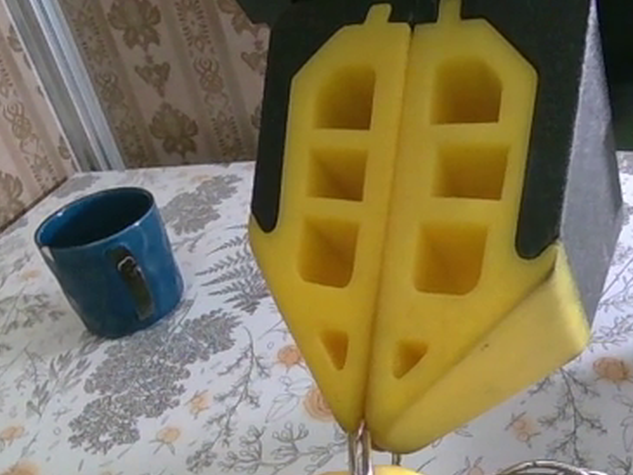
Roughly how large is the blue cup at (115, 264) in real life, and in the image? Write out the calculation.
Real size ≈ 11.6 cm
Endpoints: (82, 198), (147, 327)
Apparent size = √((147 − 82)² + (327 − 198)²) = 144 px
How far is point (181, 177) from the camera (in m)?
0.753
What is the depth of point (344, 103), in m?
0.110
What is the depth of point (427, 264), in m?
0.098
